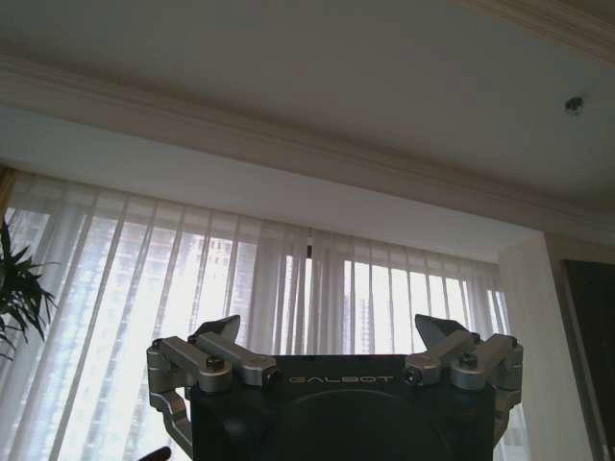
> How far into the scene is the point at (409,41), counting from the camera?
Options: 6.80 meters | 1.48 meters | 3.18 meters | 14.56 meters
1.48 meters
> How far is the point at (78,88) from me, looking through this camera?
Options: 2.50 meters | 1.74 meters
1.74 meters
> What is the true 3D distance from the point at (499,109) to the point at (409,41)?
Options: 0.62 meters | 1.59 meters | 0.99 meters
0.62 meters
